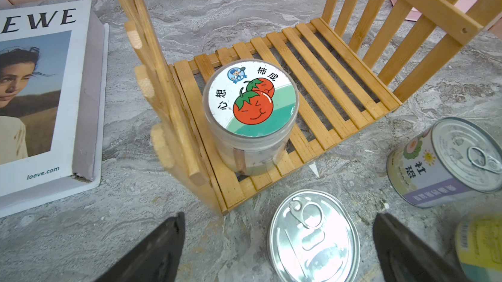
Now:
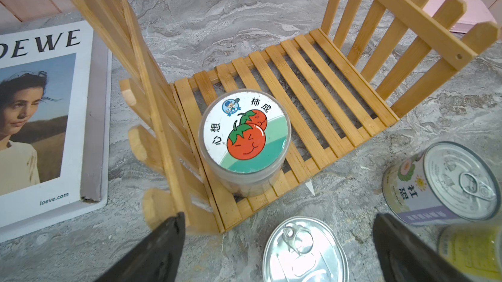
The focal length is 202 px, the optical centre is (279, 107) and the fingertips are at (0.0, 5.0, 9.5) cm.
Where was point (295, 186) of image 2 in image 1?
[299, 166]
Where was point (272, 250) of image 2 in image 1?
[279, 224]
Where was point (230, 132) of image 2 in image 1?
[236, 98]
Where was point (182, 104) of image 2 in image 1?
[182, 85]
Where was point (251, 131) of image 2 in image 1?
[258, 98]
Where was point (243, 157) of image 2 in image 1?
[250, 122]
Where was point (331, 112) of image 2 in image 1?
[335, 96]
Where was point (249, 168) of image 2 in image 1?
[257, 132]
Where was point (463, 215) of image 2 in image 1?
[474, 187]
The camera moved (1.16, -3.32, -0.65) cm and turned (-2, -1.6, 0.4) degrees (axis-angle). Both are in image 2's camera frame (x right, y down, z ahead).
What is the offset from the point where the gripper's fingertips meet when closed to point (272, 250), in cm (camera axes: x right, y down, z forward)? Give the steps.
Same point in image 1: (279, 224)
Lens distortion: small
Corrected for the turn = (279, 224) rotated by (2, 1.6, -0.4) degrees = (285, 215)
Parallax in y = 215 - 250 = -35 px
Pixels from centre = 215 - 107 = 108 px
Depth = (focal length * move down - pixels from centre * move ahead) / parallax = (202 * (-3.32) - 108 * (-0.65)) / (-35) = (-670.64 - (-70.2)) / (-35) = -600.44 / (-35) = 17.2 cm
Right of the camera: about -0.5 cm
Down from the camera: about 11.4 cm
Offset = (right, down, depth) - fingertips = (-0.5, 11.4, 17.2) - (0.0, 5.0, 9.5) = (-0.5, 6.4, 7.7) cm
Between the fingers? no
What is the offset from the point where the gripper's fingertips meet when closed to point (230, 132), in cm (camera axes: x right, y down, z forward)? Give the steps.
Same point in image 1: (236, 98)
Lens distortion: small
Corrected for the turn = (236, 98) rotated by (2, 1.6, -0.4) degrees = (242, 91)
Parallax in y = 91 - 132 = -41 px
Pixels from centre = 91 - 107 = -16 px
Depth = (focal length * move down - pixels from centre * move ahead) / parallax = (202 * (-3.32) - (-16) * (-0.65)) / (-41) = (-670.64 - 10.4) / (-41) = -681.04 / (-41) = 16.6 cm
Right of the camera: about -4.0 cm
Down from the camera: about 1.9 cm
Offset = (right, down, depth) - fingertips = (-4.0, 1.9, 16.6) - (0.0, 5.0, 9.5) = (-4.0, -3.1, 7.1) cm
Between the fingers? no
